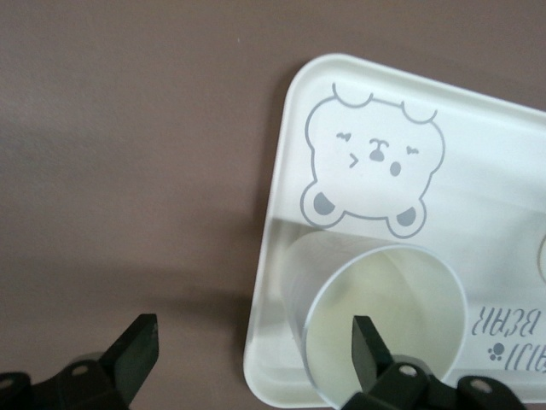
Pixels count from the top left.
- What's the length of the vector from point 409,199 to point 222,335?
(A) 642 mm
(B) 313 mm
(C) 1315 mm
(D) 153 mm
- D
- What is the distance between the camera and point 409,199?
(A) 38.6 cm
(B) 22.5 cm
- B
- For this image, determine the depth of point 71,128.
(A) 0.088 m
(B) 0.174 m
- B
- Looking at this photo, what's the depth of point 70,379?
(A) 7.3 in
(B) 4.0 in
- B
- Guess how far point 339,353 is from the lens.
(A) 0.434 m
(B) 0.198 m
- B
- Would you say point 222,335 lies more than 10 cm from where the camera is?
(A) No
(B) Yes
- B
